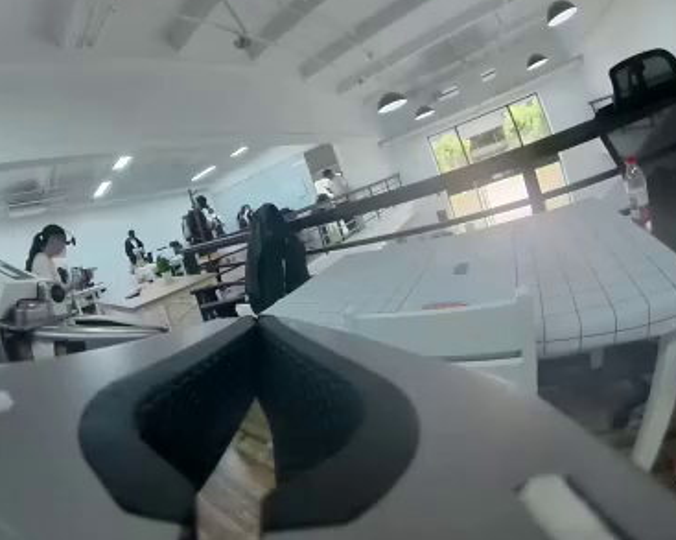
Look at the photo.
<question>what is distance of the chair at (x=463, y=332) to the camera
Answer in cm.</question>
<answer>57.0 cm.</answer>
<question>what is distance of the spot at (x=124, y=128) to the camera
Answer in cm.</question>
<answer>210.1 cm.</answer>
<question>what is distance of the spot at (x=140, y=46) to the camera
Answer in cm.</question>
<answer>198.2 cm.</answer>
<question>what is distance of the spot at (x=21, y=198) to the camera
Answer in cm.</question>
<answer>276.7 cm.</answer>
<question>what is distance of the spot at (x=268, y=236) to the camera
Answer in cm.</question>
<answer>161.9 cm.</answer>
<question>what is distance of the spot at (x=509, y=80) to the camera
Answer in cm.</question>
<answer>469.9 cm.</answer>
